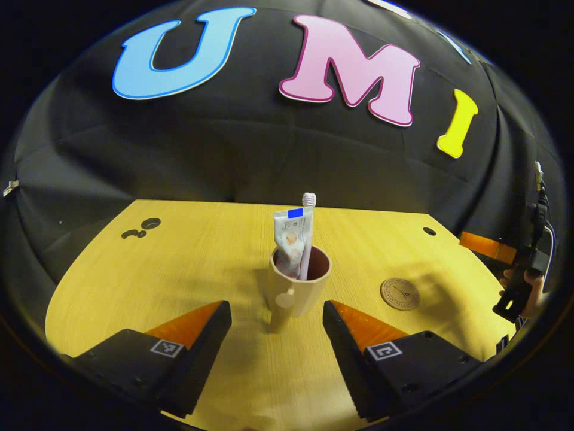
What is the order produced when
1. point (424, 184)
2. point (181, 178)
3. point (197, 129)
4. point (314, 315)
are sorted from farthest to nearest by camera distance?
1. point (424, 184)
2. point (181, 178)
3. point (197, 129)
4. point (314, 315)

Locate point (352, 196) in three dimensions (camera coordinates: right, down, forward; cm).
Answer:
(18.1, -6.0, 50.7)

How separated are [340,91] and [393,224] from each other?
43.2 cm

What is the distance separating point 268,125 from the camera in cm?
35.6

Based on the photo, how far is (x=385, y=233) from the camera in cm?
46.1

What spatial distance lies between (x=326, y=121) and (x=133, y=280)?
19.88 inches

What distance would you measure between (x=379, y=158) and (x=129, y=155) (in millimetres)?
625

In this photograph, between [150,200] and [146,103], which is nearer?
[146,103]

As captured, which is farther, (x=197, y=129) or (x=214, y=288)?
(x=197, y=129)

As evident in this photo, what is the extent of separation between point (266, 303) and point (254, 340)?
67mm

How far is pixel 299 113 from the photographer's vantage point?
1.124 feet

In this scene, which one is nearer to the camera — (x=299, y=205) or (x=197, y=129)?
(x=197, y=129)

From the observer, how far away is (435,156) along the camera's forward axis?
42.4 cm

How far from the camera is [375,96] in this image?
0.315 metres

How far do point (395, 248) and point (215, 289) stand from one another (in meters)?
0.406

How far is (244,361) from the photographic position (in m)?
0.161

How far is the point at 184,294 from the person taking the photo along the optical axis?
9.17 inches

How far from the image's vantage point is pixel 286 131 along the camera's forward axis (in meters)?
0.370

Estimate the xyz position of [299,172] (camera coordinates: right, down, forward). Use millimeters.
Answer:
(30, -116, 446)

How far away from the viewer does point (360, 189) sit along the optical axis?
490 mm

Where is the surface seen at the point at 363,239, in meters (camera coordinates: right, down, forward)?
(0.182, 0.063, 0.428)

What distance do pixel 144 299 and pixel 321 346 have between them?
0.265 meters

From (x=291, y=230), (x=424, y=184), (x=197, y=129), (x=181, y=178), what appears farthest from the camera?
(x=424, y=184)
